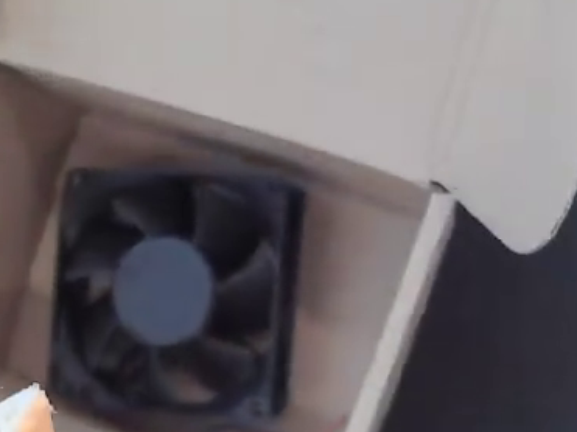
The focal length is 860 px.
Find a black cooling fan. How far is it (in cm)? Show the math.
Location: (171, 297)
Opposite edges: (169, 410), (183, 174)
Size in pixels = √((183 - 169)² + (410 - 174)²) = 236 px
Physical size ≈ 9.3 cm
Depth = focal length × physical size / size in pixels = 860 × 9.3 / 236 = 33.9 cm
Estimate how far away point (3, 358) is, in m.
0.349
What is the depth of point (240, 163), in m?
0.345
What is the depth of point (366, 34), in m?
0.238
